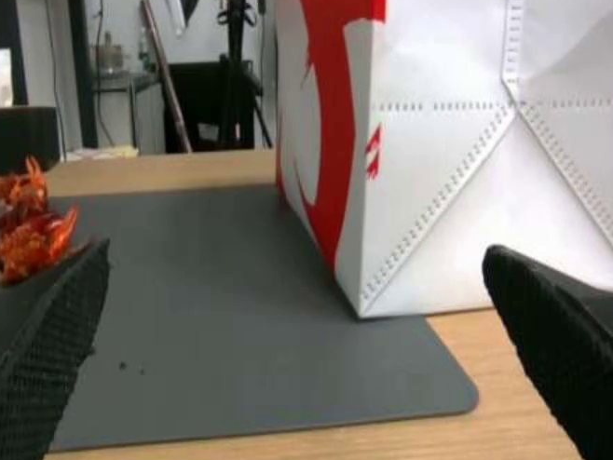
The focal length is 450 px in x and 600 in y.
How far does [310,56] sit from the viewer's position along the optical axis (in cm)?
32.1

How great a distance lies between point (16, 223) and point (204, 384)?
0.993ft

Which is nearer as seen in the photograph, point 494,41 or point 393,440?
point 393,440

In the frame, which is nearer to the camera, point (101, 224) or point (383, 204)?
point (383, 204)

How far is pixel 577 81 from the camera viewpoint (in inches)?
10.95

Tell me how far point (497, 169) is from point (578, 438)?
19.6 cm

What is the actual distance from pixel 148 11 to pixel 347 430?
112.92 inches

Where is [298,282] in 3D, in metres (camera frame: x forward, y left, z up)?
(0.321, 0.006, -0.028)

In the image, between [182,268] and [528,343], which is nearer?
[528,343]

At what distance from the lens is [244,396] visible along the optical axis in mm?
215

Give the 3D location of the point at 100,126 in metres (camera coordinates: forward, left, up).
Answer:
(1.809, 0.860, 0.325)

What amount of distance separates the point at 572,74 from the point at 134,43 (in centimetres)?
283.1

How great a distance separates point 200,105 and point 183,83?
0.492 feet

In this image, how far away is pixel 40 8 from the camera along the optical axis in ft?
3.427

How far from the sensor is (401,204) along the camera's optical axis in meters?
0.265

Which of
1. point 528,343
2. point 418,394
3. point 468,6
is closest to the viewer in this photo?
point 528,343

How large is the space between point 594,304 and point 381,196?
167mm

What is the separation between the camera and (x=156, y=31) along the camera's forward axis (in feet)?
8.753

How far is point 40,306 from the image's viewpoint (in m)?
0.083

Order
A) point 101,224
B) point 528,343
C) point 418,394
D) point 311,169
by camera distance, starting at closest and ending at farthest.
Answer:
1. point 528,343
2. point 418,394
3. point 311,169
4. point 101,224

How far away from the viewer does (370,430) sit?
0.197 m

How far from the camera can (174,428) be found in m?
0.194

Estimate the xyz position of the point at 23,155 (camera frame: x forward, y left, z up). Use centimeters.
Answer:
(65.5, 43.6, 8.7)
